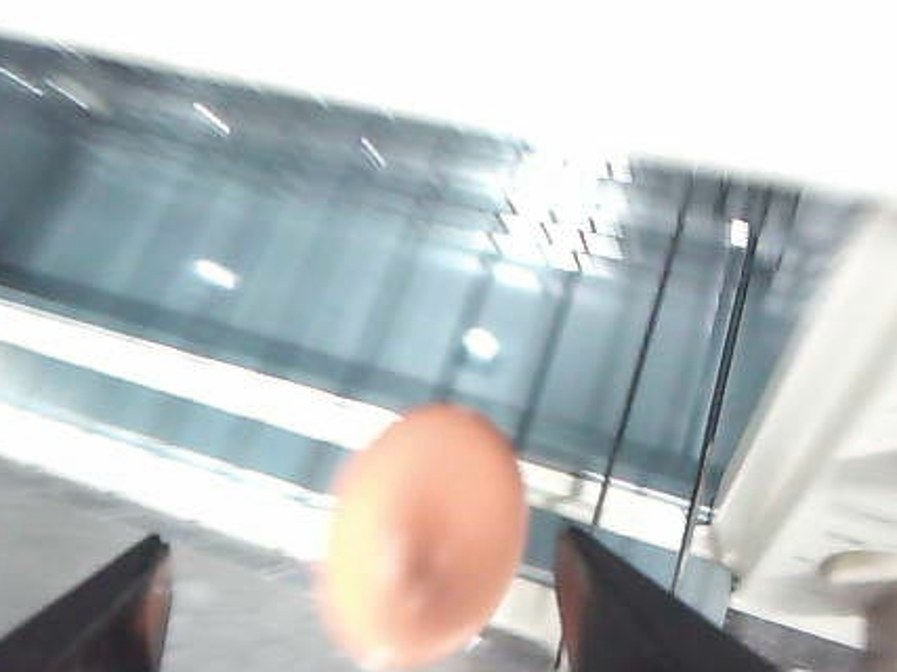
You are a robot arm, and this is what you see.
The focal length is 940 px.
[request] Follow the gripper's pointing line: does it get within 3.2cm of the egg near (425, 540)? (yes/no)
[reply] No
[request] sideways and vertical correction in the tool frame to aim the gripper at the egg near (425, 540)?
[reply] Right: 1.4cm; down: 4.9cm.
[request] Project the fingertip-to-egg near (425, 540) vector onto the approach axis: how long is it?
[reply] Approximately 7.9cm.
